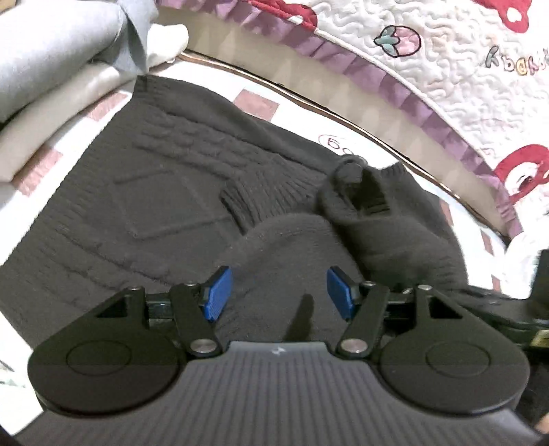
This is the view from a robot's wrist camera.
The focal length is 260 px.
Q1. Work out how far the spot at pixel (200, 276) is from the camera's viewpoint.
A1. 20.0 centimetres

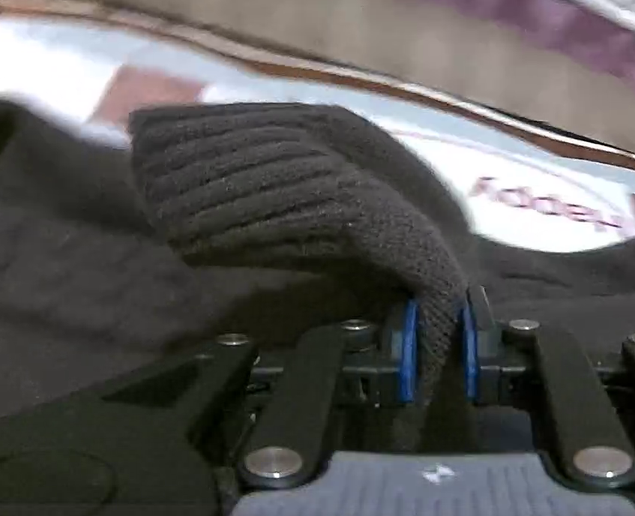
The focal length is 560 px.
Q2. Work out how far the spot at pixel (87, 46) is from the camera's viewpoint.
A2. 38.7 centimetres

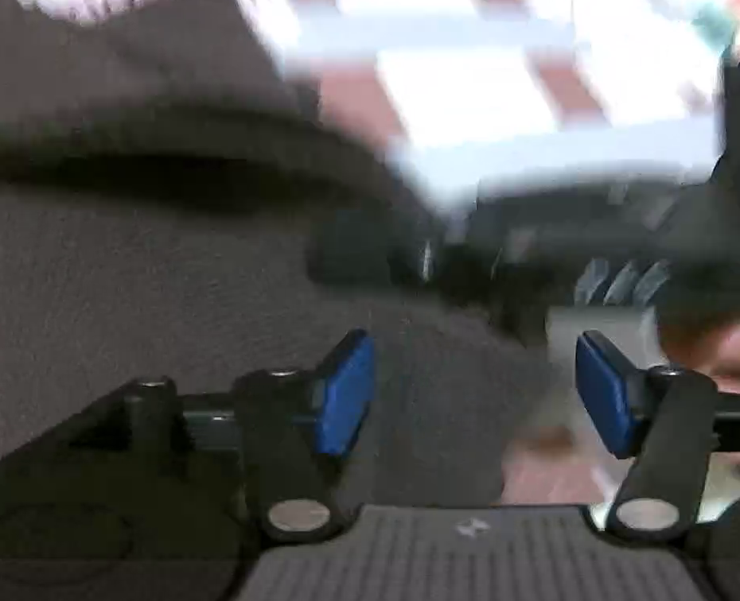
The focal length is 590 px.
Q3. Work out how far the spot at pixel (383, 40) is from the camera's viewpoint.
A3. 40.9 centimetres

